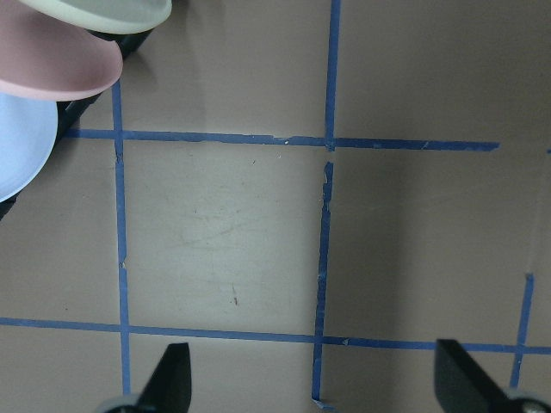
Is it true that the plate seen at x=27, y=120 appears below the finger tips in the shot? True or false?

False.

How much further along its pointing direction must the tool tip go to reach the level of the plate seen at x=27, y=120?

About 28.3 centimetres.

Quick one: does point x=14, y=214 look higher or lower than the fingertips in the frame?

Higher.

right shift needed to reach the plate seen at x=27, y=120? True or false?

False.

